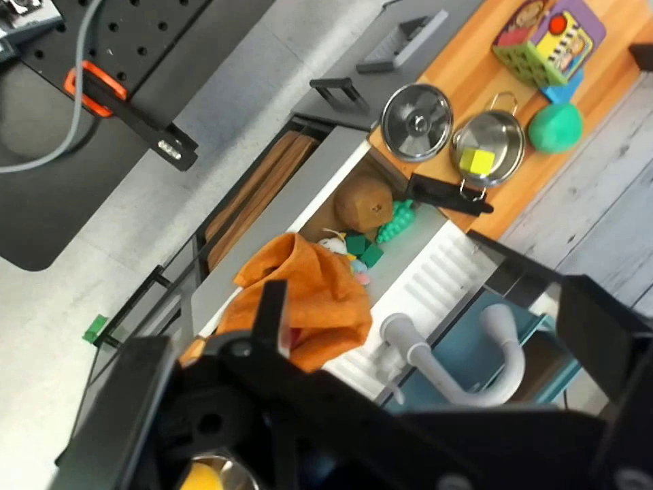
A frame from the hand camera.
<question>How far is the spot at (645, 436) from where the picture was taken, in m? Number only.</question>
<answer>0.076</answer>
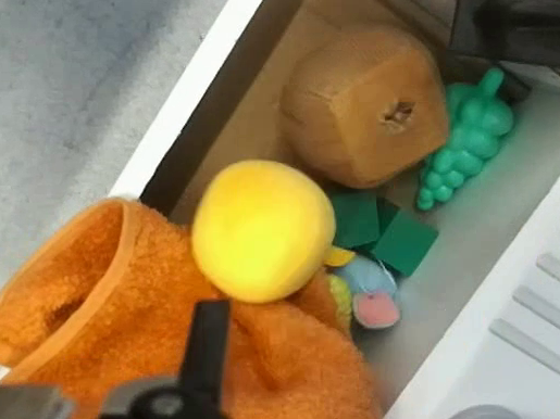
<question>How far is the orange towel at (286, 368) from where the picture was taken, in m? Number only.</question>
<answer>0.324</answer>
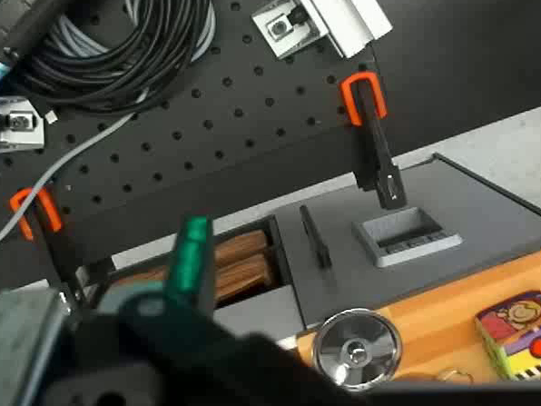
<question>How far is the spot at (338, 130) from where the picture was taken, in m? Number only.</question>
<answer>0.505</answer>
